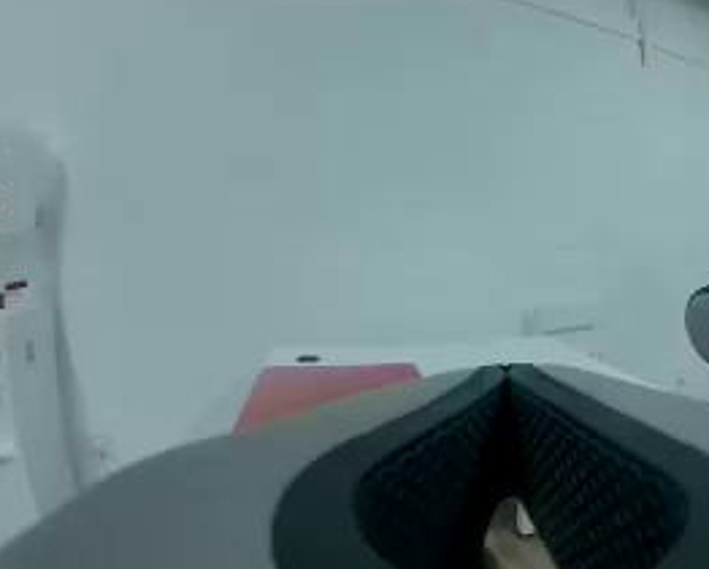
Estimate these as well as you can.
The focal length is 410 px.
depth check: the surface at (572, 191) beyond the surface at (193, 6)? -> yes
Quick one: depth of the surface at (556, 323)? Answer in a sentence. -> Along the camera's viewing axis, the surface at (556, 323) is 1.42 m out.
How much distance separates the camera from the surface at (669, 201)? Answer in a sentence. -> The distance between the lens and the surface at (669, 201) is 1.46 m.
Give me the range from the camera to the surface at (312, 85). Answer in a sentence. -> In camera coordinates, the surface at (312, 85) has a depth of 1.28 m.
How distant is the surface at (391, 350) from the surface at (312, 85)? Answer in a sentence. -> The segment joining the surface at (312, 85) and the surface at (391, 350) has a length of 0.88 m.
Estimate the distance between the camera and the surface at (169, 375). Answer in a sentence. -> The camera is separated from the surface at (169, 375) by 1.36 m.
Find the depth of the surface at (391, 350). Answer in a sentence. -> In camera coordinates, the surface at (391, 350) has a depth of 1.24 m.
